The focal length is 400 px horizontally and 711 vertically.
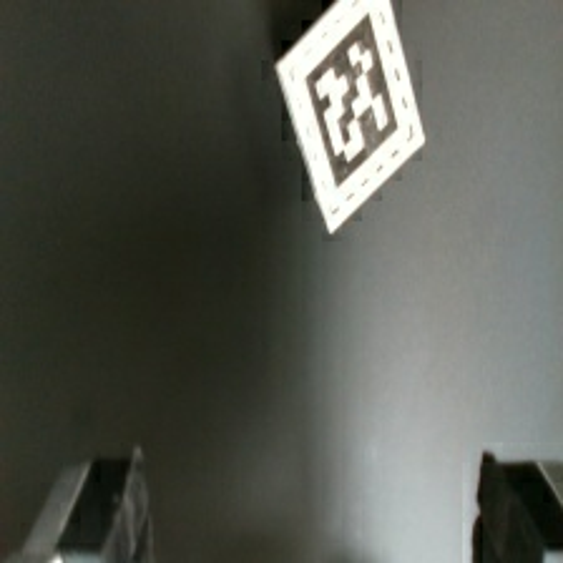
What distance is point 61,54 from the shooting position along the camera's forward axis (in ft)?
0.424

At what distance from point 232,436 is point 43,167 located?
8.5 cm

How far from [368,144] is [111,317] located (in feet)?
0.316

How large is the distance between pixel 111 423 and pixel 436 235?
12.7 cm

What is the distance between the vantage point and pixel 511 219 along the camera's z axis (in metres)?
0.147

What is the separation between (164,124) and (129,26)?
0.020 metres

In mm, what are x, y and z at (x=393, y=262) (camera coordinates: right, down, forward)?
(40, -3, 147)

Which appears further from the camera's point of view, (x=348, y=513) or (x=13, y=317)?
(x=348, y=513)

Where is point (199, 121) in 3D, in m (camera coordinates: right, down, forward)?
(-0.029, -0.030, 0.135)

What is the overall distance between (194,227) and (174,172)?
0.041 feet

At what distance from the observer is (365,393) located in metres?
0.154

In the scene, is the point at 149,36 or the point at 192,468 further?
the point at 192,468

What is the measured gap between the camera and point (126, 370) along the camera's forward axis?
14.7 cm

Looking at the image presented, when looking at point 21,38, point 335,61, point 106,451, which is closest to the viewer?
point 335,61

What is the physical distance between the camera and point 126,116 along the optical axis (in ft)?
0.438

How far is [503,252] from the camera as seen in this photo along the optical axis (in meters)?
0.149

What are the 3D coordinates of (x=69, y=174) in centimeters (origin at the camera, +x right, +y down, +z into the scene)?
(-7.3, -2.0, 13.5)

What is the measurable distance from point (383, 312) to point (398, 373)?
0.016 meters

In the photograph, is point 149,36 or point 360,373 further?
point 360,373

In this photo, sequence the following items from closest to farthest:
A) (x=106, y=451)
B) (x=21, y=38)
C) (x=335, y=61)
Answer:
(x=335, y=61)
(x=21, y=38)
(x=106, y=451)

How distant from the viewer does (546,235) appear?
0.488 feet

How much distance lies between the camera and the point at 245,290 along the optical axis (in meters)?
0.145

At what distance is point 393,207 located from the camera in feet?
0.471
